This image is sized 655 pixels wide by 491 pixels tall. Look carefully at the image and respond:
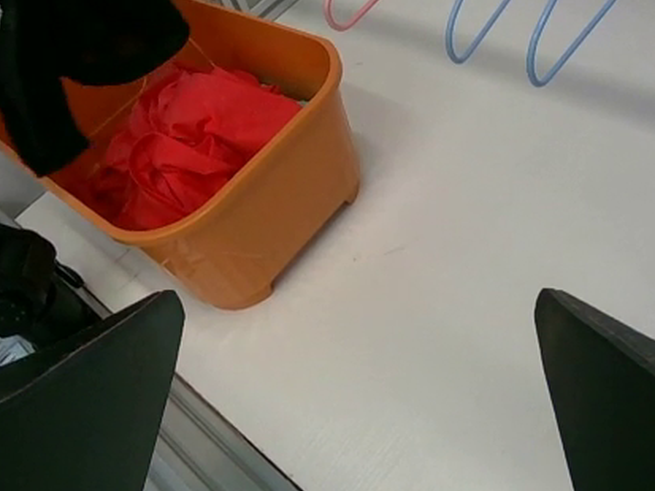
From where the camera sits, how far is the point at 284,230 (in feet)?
1.997

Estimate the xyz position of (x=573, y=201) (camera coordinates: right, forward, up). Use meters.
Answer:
(0.247, 0.608, 0.044)

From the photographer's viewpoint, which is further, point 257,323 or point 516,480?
point 257,323

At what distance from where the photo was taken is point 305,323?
621 mm

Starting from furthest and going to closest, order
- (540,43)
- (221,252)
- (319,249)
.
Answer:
(540,43), (319,249), (221,252)

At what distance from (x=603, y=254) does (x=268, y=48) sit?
0.410 m

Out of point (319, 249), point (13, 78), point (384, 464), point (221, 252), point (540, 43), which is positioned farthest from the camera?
point (540, 43)

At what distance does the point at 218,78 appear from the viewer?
632 mm

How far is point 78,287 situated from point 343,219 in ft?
1.056

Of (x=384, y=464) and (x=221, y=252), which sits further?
(x=221, y=252)

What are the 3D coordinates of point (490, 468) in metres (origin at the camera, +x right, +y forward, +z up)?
(0.131, 0.489, -0.178)

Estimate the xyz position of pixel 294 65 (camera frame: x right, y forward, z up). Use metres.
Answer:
(-0.036, 0.668, 0.195)

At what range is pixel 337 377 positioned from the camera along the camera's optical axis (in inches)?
22.71

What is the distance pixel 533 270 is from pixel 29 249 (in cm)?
47.9

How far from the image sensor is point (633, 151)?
620mm

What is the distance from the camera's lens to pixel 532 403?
1.664 feet

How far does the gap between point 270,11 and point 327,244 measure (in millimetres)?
472

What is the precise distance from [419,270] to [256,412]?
0.682 feet

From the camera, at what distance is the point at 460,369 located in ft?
1.785

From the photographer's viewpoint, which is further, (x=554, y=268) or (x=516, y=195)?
(x=516, y=195)

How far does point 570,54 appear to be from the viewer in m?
0.725

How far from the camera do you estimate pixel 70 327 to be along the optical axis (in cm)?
65.4

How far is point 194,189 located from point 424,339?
26.6 cm
